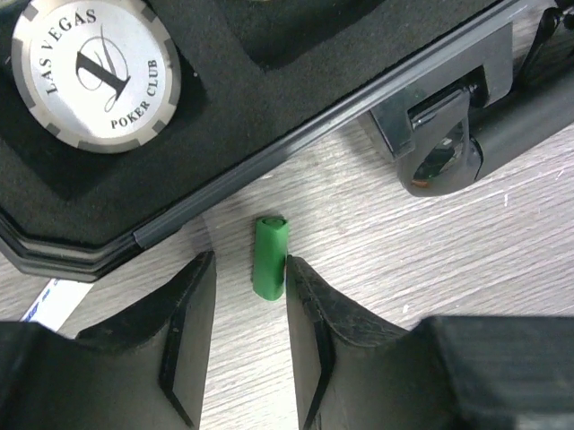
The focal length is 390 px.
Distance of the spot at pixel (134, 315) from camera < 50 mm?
no
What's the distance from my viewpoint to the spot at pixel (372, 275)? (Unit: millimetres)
About 169 mm from the camera.
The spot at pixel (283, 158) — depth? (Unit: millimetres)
It's 87 mm away.
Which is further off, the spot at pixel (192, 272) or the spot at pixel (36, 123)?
The farther one is the spot at pixel (192, 272).
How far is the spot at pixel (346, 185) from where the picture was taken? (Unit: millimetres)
Approximately 151 mm.
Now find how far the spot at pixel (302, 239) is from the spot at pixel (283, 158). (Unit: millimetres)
It comes to 72 mm.
